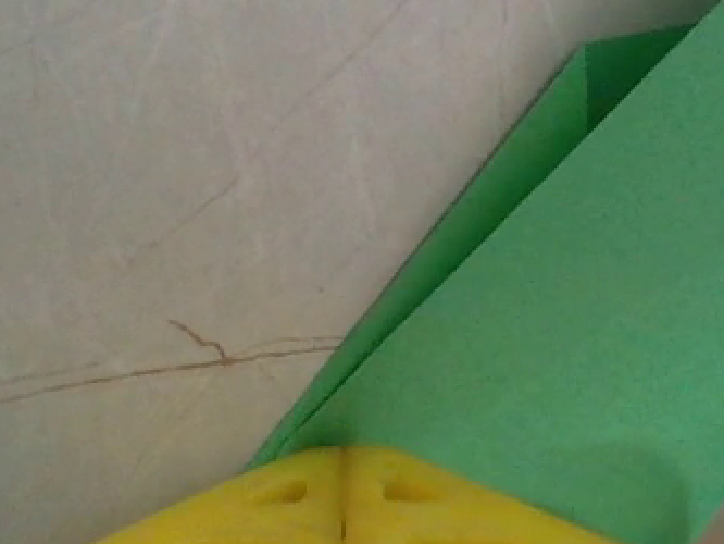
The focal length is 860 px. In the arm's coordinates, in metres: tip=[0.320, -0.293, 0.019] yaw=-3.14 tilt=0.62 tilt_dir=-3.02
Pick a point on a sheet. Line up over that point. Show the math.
Sheet: at (694, 277)
Spot straight below the gripper: (333, 485)
Gap right in the picture ≈ 0.043 m
Gap up in the picture ≈ 0.018 m
Picture right, in the arm's axes = (cos(yaw), sin(yaw)) = (cos(-3.14), sin(-3.14)) = (-1.000, -0.002)
Picture up, in the arm's axes = (-sin(yaw), cos(yaw)) = (0.002, -1.000)
Move = gap right * picture right + gap up * picture up = 0.043 * (-1.000, -0.002) + 0.018 * (0.002, -1.000) = (-0.043, -0.018) m
New position = tip + move = (0.320, -0.293) + (-0.043, -0.018) = (0.277, -0.311) m
Length of the move = sqrt((-0.043)^2 + (-0.018)^2) = 0.047 m
Lined up before the move (within 0.02 m)? 0.047 >= 0.02, so no
